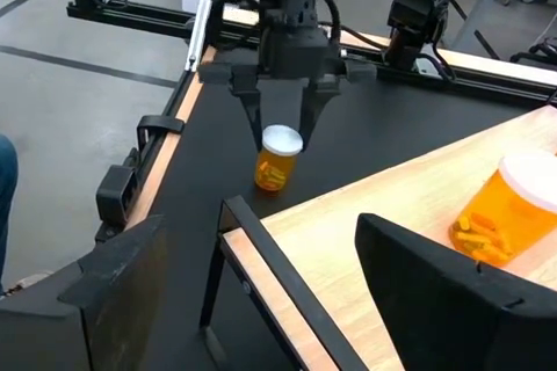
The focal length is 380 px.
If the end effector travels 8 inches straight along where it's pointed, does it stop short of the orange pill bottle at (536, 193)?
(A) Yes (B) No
(B) No
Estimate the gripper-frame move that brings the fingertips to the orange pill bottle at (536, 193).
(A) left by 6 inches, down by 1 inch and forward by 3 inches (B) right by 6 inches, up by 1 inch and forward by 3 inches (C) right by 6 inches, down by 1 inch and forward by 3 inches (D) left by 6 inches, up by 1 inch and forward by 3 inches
(C) right by 6 inches, down by 1 inch and forward by 3 inches
